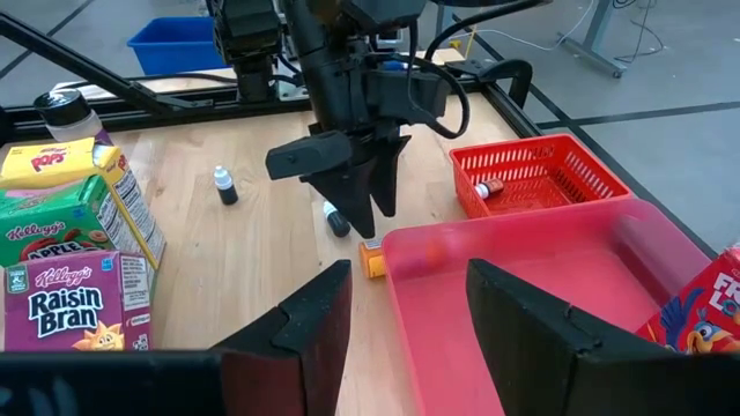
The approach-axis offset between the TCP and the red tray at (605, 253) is 24.0 cm.
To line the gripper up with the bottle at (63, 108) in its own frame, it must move 2.0 cm up.
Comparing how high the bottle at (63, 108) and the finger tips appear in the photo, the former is higher.
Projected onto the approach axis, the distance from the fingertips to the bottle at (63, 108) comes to 30.1 cm.
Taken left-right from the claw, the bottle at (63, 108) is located 33.2 cm to the left.
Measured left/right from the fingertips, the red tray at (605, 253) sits 22.4 cm to the right.
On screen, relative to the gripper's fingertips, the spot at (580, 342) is lower.
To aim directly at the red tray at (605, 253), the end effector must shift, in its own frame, down.
